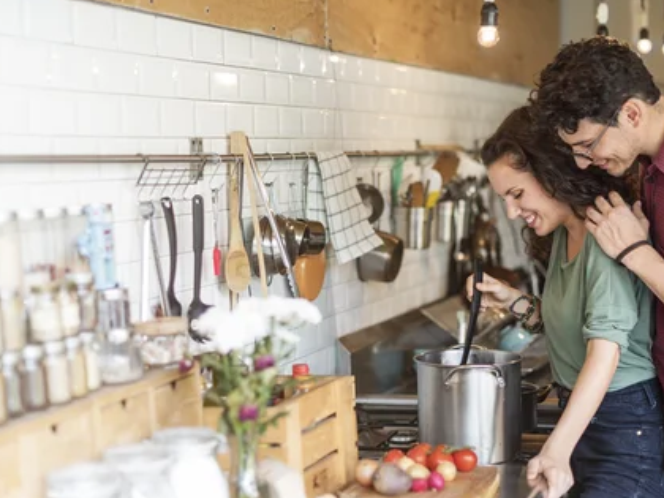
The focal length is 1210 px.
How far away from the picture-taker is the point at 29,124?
2.79 m

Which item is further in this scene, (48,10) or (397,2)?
(397,2)

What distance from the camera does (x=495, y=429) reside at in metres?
3.29

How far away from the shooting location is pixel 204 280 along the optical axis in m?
3.59

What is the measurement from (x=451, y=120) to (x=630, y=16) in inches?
106

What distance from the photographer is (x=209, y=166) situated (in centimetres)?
361

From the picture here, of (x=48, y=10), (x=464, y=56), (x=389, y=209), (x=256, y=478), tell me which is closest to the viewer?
(x=256, y=478)

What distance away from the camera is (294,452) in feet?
8.60

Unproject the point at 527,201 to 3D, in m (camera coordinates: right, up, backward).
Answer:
(0.52, 0.13, -3.24)

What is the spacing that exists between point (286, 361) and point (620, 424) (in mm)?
1222

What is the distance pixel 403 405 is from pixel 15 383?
220cm

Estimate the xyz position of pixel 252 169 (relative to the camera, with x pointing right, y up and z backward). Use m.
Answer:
(-0.24, 0.24, -3.65)

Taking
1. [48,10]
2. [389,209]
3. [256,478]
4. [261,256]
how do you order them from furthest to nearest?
[389,209] → [261,256] → [48,10] → [256,478]

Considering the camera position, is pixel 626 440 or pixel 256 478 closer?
pixel 256 478

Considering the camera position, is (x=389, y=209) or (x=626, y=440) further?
(x=389, y=209)

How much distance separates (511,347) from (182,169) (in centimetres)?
189

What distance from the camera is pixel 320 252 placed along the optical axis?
4039 millimetres

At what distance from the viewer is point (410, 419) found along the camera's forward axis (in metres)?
4.13

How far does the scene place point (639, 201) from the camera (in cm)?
312

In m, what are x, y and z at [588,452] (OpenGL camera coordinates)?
(0.69, -0.55, -3.23)

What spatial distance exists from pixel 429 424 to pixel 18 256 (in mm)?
1426

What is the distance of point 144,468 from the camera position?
2215 millimetres

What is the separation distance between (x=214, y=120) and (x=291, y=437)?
1.33 metres
